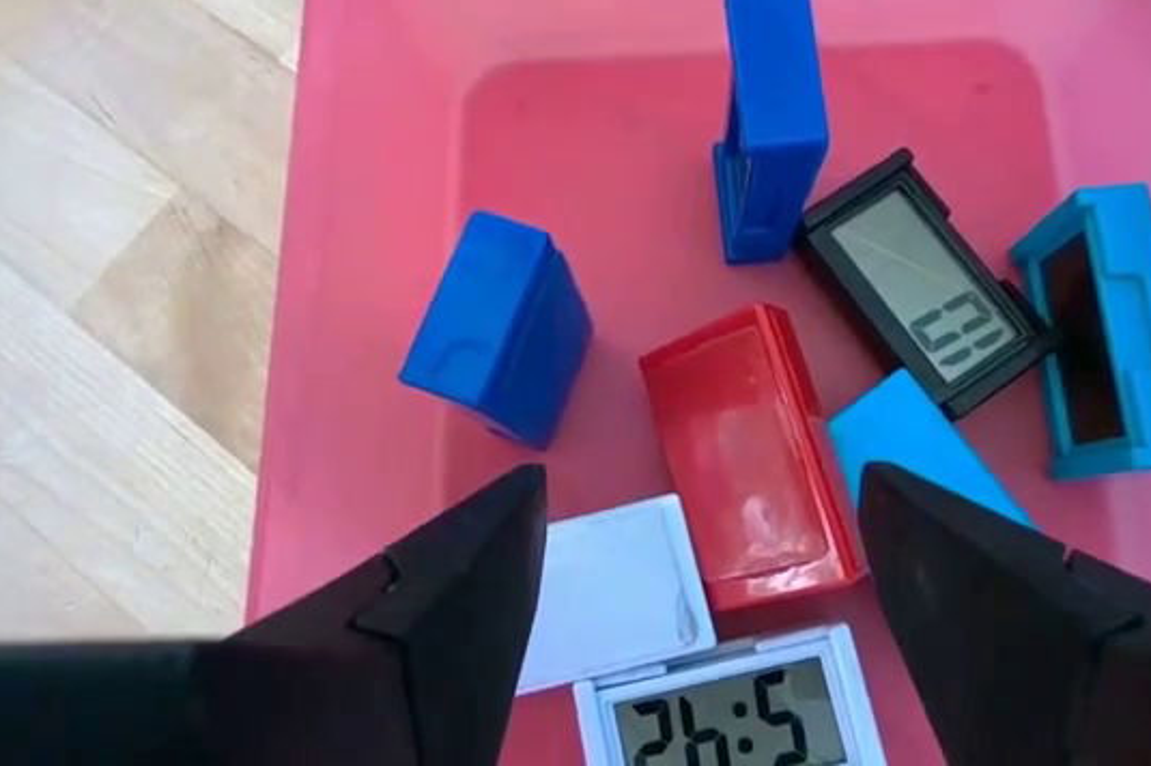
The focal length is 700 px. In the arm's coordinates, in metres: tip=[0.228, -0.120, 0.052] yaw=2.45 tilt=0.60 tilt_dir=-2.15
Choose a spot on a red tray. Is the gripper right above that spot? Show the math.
Red tray: pixel (371, 315)
Where the gripper would land: (710, 507)
Error right in the image: about -0.091 m
Error up in the image: about 0.052 m
Image right, in the arm's axes = (cos(yaw), sin(yaw)) = (cos(2.45), sin(2.45)) = (-0.770, 0.638)
Image up, in the arm's axes = (-sin(yaw), cos(yaw)) = (-0.638, -0.770)
Move = error right * image right + error up * image up = -0.091 * (-0.770, 0.638) + 0.052 * (-0.638, -0.770) = (0.037, -0.098) m
Goal = tip + move = (0.228, -0.120) + (0.037, -0.098) = (0.265, -0.218) m
Distance to move = sqrt(0.037^2 + (-0.098)^2) = 0.105 m
Lined up (within 0.02 m)? 0.105 >= 0.02, so no
